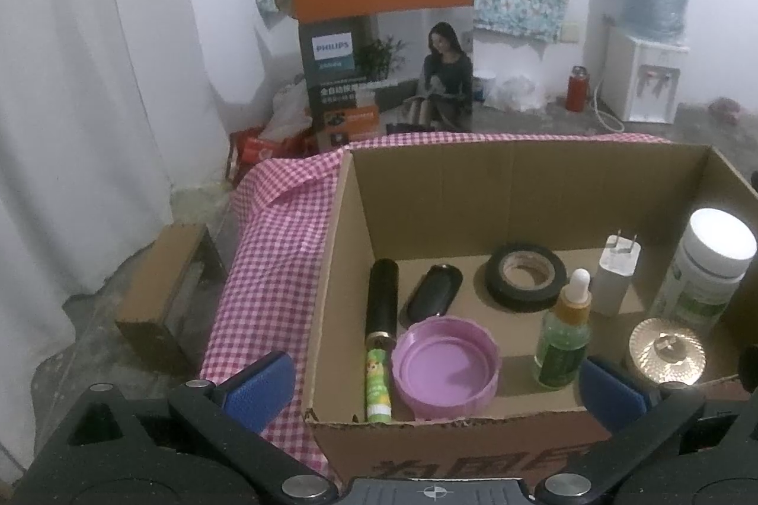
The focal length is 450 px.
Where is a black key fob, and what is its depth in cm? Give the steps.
Pixel: (431, 294)
Opposite edges: (415, 287), (448, 310)
Span in the image = √((448 − 415)² + (310 − 287)²) = 40 px
True span ≈ 3.1 cm
Distance = focal length × true span ÷ span in the image = 450 × 3.1 ÷ 40 = 34.9 cm
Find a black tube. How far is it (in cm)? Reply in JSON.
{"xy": [383, 299], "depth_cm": 32.7}
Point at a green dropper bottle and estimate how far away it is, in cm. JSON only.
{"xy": [565, 337], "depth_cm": 24.9}
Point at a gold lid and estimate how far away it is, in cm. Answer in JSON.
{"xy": [667, 352], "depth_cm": 25.0}
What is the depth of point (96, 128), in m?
0.883
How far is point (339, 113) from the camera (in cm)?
109.8
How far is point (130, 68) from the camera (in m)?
0.997
